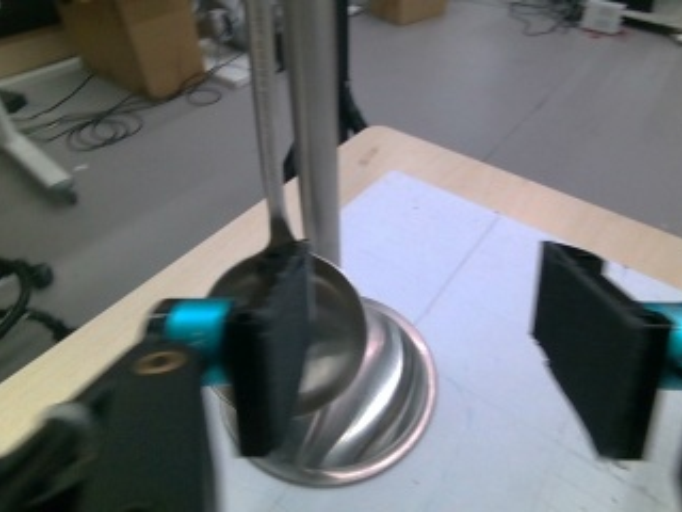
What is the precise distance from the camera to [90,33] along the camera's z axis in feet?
6.249

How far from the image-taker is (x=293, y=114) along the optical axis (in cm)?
17.8

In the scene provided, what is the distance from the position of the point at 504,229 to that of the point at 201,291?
28.3 cm

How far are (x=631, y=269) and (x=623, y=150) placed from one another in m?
1.666

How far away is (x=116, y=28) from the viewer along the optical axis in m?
1.775

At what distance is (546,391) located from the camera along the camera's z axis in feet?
1.026

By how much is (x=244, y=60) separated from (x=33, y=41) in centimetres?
87.0

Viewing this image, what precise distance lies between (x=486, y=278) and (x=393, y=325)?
0.103 m

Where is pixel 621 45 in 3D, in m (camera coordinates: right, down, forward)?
(1.653, -1.240, 2.575)

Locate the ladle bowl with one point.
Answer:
[337,338]

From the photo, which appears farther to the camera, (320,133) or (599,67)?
(599,67)

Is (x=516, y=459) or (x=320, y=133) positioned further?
(x=516, y=459)

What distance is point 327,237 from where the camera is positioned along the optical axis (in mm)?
223

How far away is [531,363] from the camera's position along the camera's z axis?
1.078 ft

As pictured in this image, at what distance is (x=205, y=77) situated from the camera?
2.076m

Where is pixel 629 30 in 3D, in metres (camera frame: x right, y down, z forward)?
(1.831, -1.427, 2.761)

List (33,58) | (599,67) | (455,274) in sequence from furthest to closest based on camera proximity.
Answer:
(599,67), (33,58), (455,274)

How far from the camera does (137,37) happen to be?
1.770m
